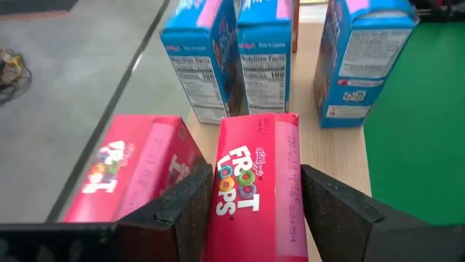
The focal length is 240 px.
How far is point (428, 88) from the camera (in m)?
0.428
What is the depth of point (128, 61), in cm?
196.7
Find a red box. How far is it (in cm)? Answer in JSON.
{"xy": [149, 152], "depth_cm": 11.9}
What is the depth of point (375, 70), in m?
0.175
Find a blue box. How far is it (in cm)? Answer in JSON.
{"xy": [265, 14], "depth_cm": 16.5}
